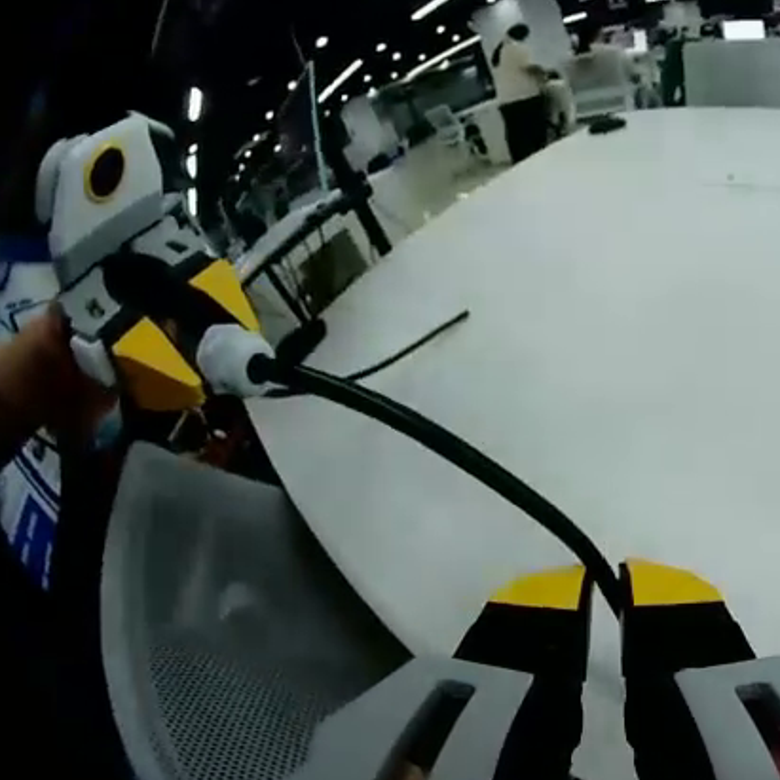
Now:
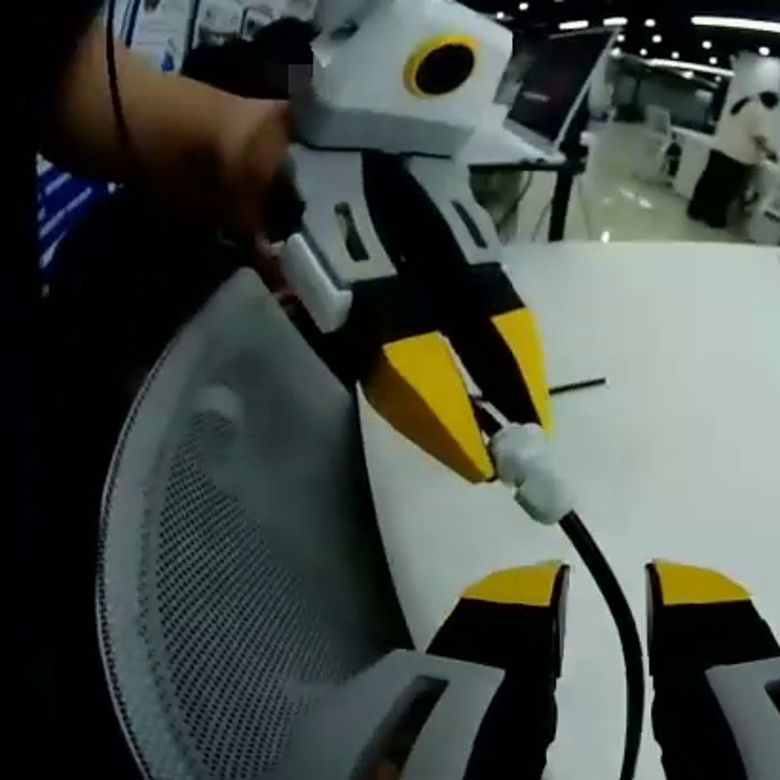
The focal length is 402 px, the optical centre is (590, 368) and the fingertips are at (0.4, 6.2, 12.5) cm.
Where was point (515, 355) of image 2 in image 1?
[209, 293]
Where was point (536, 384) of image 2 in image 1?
[237, 304]
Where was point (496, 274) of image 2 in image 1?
[198, 254]
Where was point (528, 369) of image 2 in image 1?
[224, 296]
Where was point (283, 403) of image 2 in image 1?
[224, 530]
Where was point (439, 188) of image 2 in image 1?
[155, 244]
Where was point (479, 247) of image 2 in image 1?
[181, 253]
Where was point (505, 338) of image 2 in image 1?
[201, 287]
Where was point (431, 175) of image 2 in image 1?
[148, 241]
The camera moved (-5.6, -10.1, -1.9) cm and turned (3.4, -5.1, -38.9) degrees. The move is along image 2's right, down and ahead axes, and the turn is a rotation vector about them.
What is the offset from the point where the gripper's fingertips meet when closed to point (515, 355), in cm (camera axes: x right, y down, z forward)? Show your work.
Same point in image 1: (209, 293)
Lens distortion: too large to triangulate
Depth by eye ≈ 13.2 cm
Right of the camera = (x − centre x) × depth / focal length = (515 − 590) × 13.2 / 402 = -2.5 cm
Down from the camera = (y − centre y) × depth / focal length = (355 − 368) × 13.2 / 402 = -0.4 cm
Offset = (right, down, depth) − fingertips = (-2.5, -0.4, 13.2) − (0.4, 6.2, 12.5) = (-2.9, -6.6, 0.7) cm
Between the fingers? no
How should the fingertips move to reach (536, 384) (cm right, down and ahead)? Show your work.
Same point in image 1: (237, 304)
Lens distortion: too large to triangulate
Depth by eye ≈ 13.5 cm
Right of the camera = (x − centre x) × depth / focal length = (536 − 590) × 13.5 / 402 = -1.8 cm
Down from the camera = (y − centre y) × depth / focal length = (384 − 368) × 13.5 / 402 = 0.5 cm
Offset = (right, down, depth) − fingertips = (-1.8, 0.5, 13.5) − (0.4, 6.2, 12.5) = (-2.2, -5.7, 1.0) cm
Between the fingers? no
